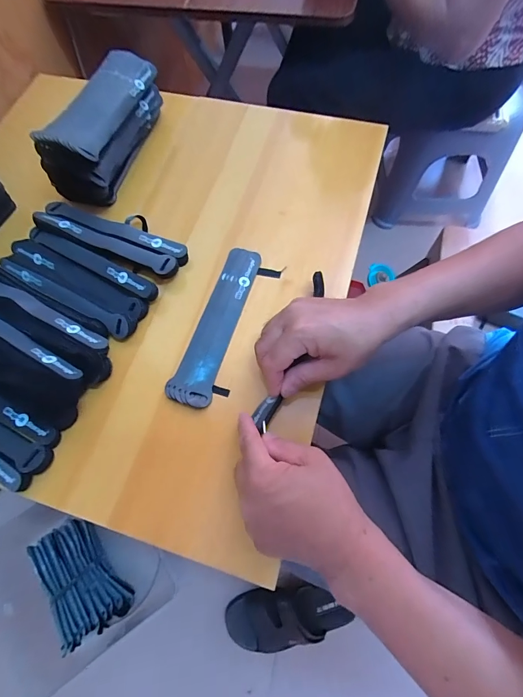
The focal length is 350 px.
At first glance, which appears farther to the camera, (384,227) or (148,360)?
(384,227)

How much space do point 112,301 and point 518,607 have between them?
0.489 metres

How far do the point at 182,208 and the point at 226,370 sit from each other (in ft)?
0.824

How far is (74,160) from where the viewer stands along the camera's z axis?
1.332 feet

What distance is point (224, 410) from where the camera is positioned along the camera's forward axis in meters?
0.372

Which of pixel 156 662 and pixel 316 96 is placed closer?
pixel 316 96

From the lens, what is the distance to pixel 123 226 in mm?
440

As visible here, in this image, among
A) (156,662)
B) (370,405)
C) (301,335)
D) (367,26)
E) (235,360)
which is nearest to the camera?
(301,335)

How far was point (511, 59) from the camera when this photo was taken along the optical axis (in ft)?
2.016

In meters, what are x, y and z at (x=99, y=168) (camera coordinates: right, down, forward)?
(-0.197, -0.219, 0.426)

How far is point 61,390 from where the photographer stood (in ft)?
1.108

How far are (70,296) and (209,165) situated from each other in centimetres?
27.2

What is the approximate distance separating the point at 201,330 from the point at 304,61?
1.883ft

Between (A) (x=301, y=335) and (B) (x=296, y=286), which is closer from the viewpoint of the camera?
(A) (x=301, y=335)

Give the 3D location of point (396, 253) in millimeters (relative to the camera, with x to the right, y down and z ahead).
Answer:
(408, -285, 1057)

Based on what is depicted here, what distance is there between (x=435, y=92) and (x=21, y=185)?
82.3cm

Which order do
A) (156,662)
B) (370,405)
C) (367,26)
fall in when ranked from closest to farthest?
(370,405) < (367,26) < (156,662)

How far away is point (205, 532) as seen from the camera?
1.063ft

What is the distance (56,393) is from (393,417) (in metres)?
0.394

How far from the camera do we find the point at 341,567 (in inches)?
9.84

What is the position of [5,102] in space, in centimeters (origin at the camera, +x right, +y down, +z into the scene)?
(-44.4, -42.6, 60.8)

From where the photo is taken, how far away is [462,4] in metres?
0.496

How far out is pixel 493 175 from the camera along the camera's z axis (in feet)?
2.857
